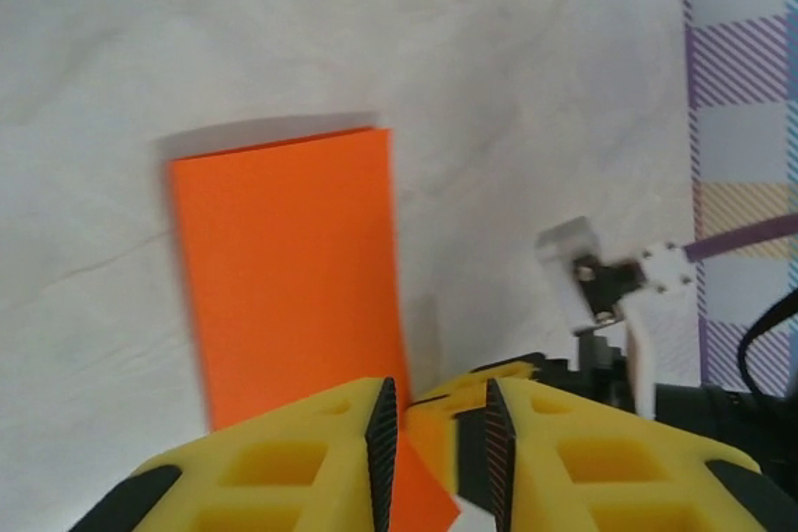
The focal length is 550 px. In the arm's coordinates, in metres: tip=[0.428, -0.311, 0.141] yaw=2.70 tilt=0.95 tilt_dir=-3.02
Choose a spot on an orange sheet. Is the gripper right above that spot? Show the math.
Orange sheet: pixel (285, 222)
Spot straight below the gripper: (142, 309)
Gap right in the image ≈ 0.051 m
Gap up in the image ≈ 0.025 m
Image right, in the arm's axes = (cos(yaw), sin(yaw)) = (cos(2.70), sin(2.70)) = (-0.904, 0.427)
Image up, in the arm's axes = (-sin(yaw), cos(yaw)) = (-0.427, -0.904)
Move = gap right × image right + gap up × image up = 0.051 × (-0.904, 0.427) + 0.025 × (-0.427, -0.904) = (-0.057, -0.001) m
Goal = tip + move = (0.428, -0.311) + (-0.057, -0.001) = (0.371, -0.312) m
Length of the move = √((-0.057)² + (-0.001)²) = 0.057 m
Lined up (within 0.02 m)? 0.057 ≥ 0.02, so no
